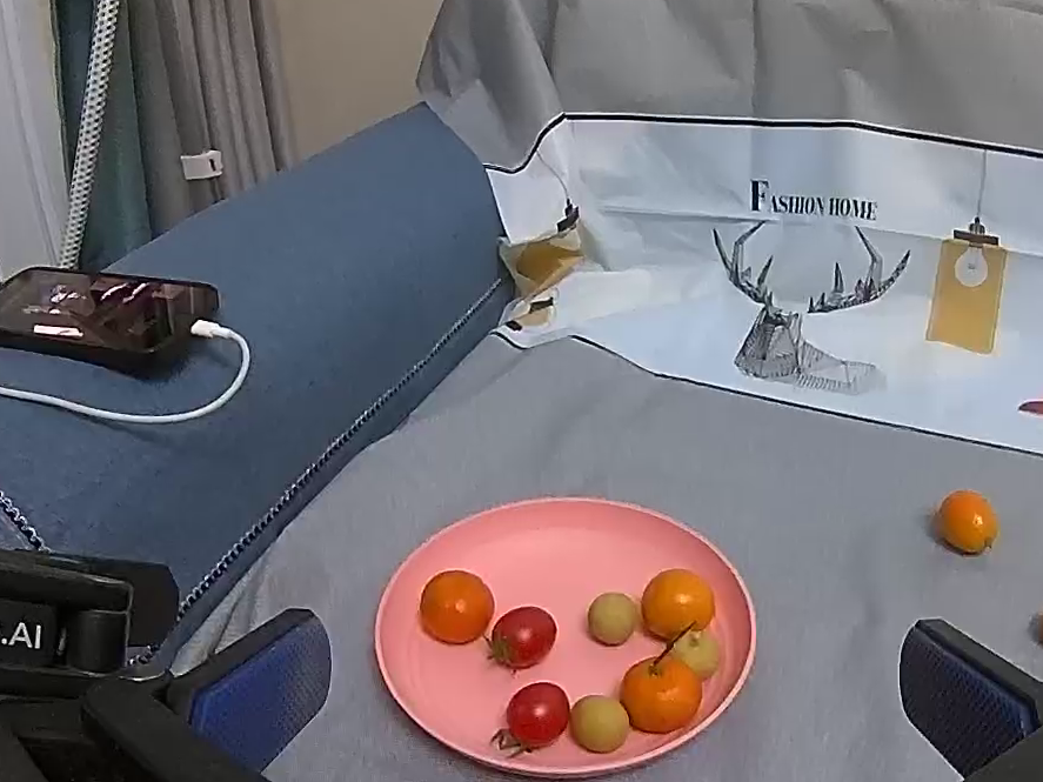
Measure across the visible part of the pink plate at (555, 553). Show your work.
Actual size ≈ 19.8 cm
Edges: (376, 637), (754, 637)
Size in the image = 754 - 376 = 378 px
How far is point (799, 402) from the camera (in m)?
0.670
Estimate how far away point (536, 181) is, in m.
0.764
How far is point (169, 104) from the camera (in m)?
0.878
